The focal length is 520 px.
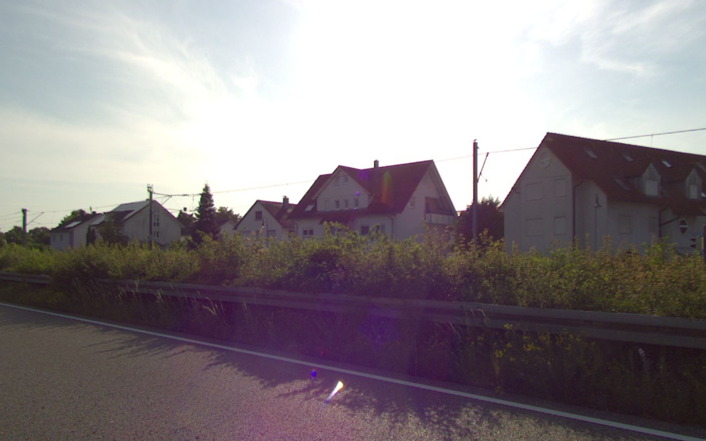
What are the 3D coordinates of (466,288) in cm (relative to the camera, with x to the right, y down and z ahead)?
(149, 87, 692)

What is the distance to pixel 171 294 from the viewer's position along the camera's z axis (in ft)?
35.2

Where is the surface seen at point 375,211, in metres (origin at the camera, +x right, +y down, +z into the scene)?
(2.13, -0.83, 51.27)

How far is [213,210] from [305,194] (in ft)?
44.9

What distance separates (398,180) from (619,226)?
71.9 ft

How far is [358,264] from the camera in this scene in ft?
27.0

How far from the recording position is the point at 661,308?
525cm

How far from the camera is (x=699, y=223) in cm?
4208

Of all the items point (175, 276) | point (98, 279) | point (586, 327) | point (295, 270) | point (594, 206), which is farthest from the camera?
point (594, 206)

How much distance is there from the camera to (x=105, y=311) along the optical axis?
38.5 ft

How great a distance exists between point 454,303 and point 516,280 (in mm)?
1102

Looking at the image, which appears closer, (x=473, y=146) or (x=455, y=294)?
(x=455, y=294)

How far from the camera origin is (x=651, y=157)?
4590 centimetres

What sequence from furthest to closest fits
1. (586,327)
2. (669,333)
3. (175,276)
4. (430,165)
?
1. (430,165)
2. (175,276)
3. (586,327)
4. (669,333)

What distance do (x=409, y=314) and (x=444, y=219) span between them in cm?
4944

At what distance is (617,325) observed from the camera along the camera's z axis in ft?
17.8

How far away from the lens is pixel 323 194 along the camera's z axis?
56.3m

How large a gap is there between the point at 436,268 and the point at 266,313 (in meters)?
3.45

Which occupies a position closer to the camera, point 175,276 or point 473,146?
point 175,276

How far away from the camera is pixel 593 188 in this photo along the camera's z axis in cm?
3823

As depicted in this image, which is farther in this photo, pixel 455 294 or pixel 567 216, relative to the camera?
pixel 567 216

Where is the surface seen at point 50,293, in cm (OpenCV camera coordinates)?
(-781, 183, 1325)

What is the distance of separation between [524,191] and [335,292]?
125ft
